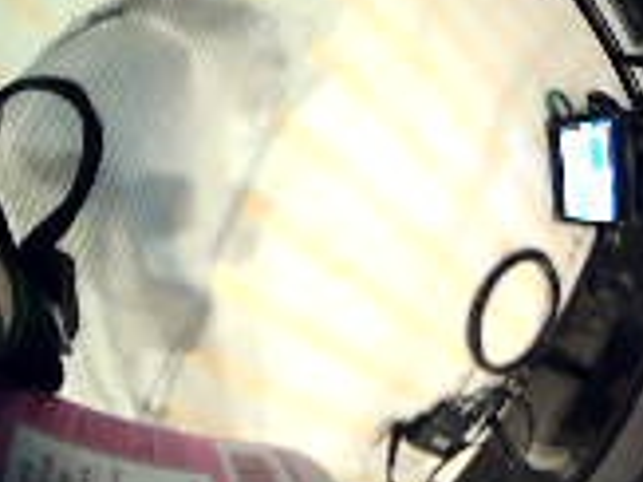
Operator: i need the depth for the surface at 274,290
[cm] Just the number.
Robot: 23.8
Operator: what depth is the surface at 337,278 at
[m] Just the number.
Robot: 0.249
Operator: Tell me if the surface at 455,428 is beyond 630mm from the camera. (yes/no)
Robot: no
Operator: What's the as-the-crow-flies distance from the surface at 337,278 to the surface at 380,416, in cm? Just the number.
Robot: 17.6
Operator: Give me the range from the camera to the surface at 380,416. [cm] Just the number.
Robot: 29.5
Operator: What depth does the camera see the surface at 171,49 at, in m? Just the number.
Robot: 0.177
